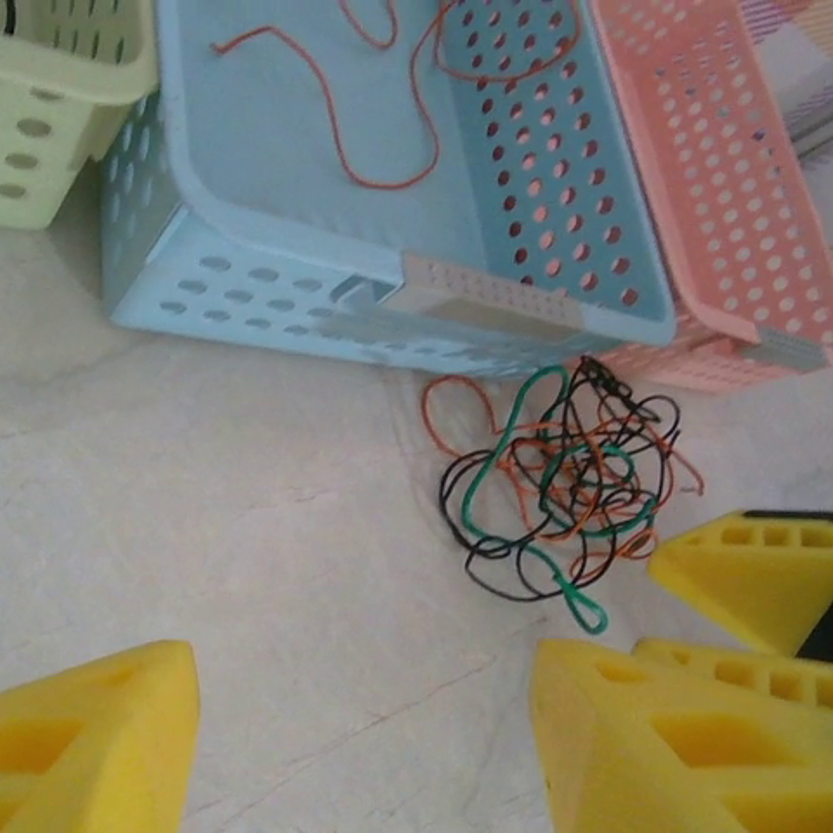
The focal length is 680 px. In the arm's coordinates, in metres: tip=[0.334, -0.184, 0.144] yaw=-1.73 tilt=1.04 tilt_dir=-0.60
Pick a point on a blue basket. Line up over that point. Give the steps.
Blue basket: at (264, 295)
Going straight down, the gripper lands at: (90, 706)
Error right in the picture ≈ 0.018 m
Error up in the picture ≈ 0.112 m
Picture right, in the arm's axes = (cos(yaw), sin(yaw)) = (cos(-1.73), sin(-1.73)) = (-0.159, -0.987)
Picture up, in the arm's axes = (-sin(yaw), cos(yaw)) = (0.987, -0.159)
Move = error right × picture right + error up × picture up = 0.018 × (-0.159, -0.987) + 0.112 × (0.987, -0.159) = (0.108, -0.036) m
Goal = tip + move = (0.334, -0.184) + (0.108, -0.036) = (0.442, -0.220) m
Length of the move = √(0.108² + (-0.036)²) = 0.114 m
Lined up already (within 0.02 m)? 0.114 ≥ 0.02, so no
